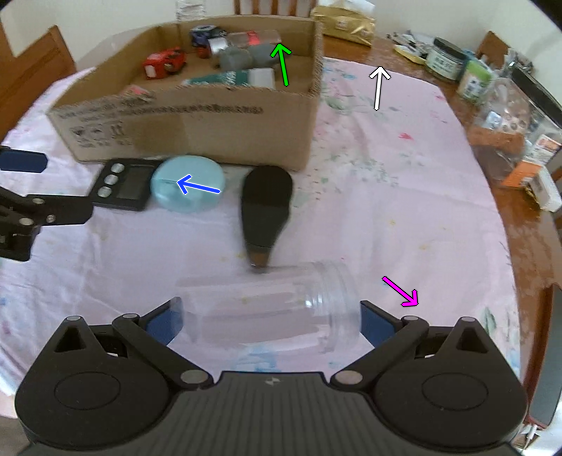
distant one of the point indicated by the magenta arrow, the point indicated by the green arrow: the point indicated by the green arrow
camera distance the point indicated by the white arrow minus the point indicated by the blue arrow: 0.158 m
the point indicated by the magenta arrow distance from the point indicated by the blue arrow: 0.196 m
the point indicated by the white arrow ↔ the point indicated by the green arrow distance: 0.175 m
